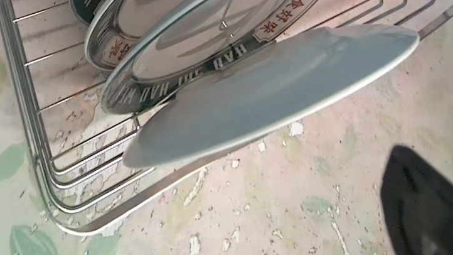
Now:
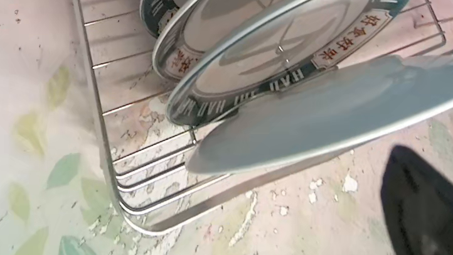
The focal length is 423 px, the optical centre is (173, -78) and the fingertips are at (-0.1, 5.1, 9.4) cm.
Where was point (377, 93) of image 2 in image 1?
[313, 65]
